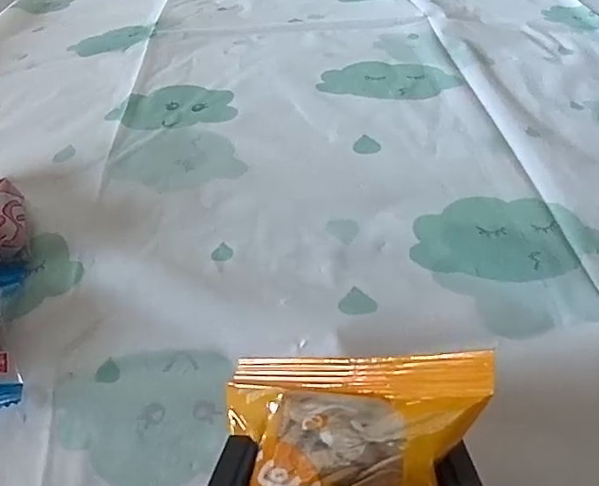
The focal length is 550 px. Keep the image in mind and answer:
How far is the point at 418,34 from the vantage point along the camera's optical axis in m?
0.31

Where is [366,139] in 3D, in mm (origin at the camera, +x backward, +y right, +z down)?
(-229, 28, -44)

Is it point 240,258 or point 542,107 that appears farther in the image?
point 542,107

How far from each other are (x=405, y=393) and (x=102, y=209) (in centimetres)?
14.9

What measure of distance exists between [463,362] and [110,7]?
0.40 meters

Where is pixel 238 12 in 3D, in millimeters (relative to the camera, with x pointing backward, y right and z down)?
(-351, -43, -159)

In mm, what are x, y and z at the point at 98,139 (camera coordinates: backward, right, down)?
(-243, -95, -50)

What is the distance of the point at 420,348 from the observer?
0.15 metres

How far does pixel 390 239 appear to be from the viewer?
0.603ft

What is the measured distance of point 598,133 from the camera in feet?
0.77

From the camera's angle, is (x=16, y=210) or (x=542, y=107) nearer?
(x=16, y=210)

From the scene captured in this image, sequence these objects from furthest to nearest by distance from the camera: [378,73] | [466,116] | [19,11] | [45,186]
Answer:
1. [19,11]
2. [378,73]
3. [466,116]
4. [45,186]

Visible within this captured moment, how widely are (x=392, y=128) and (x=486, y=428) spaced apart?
0.14m

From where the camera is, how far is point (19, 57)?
1.107ft

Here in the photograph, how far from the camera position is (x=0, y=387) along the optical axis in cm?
14.1

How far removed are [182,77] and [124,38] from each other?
0.09 metres

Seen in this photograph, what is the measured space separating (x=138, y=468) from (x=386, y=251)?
104 millimetres

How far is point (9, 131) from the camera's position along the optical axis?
0.26 meters

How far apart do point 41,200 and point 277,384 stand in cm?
15.4

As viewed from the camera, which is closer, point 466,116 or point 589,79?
point 466,116

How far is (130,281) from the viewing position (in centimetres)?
17.7

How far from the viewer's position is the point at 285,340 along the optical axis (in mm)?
157

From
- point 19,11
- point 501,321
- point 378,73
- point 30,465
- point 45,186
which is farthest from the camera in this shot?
point 19,11
